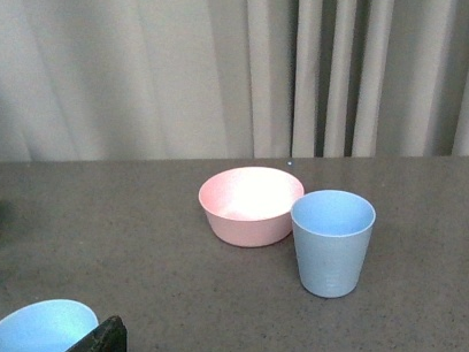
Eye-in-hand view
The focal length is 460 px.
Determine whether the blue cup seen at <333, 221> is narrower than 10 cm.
yes
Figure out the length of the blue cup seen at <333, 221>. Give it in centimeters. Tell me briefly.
I'd guess 10 cm.
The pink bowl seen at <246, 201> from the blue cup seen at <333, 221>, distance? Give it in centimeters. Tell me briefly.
I'd say 16 cm.
